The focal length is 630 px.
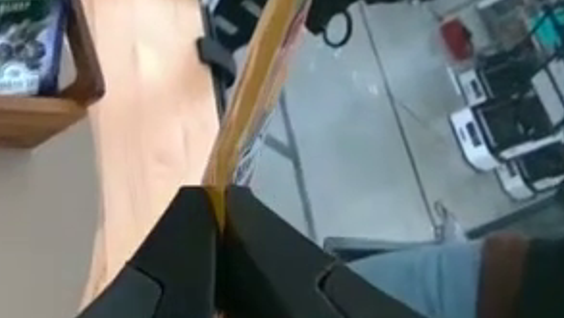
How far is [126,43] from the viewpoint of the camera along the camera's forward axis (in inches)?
18.56

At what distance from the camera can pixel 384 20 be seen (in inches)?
184.63

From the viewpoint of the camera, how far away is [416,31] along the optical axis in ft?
17.315

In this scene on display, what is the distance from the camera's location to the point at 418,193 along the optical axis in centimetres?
408.1

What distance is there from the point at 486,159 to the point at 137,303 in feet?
16.620

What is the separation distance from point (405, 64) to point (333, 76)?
1.227 m

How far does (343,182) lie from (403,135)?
109.3cm

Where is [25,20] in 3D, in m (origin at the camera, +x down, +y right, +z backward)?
(-0.068, -0.125, -0.286)

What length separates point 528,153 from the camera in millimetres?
4719

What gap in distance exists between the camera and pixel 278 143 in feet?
8.880

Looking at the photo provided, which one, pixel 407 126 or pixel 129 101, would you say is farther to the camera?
pixel 407 126

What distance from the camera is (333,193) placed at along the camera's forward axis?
9.844 feet

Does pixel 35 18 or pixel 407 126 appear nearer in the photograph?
pixel 35 18

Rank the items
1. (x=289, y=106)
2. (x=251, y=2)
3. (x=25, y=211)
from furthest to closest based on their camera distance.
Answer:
(x=289, y=106) > (x=251, y=2) > (x=25, y=211)

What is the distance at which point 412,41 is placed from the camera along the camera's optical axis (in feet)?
16.741

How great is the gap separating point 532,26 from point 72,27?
4.994m

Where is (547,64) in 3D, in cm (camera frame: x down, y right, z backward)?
(-68.0, 183.2, -478.0)
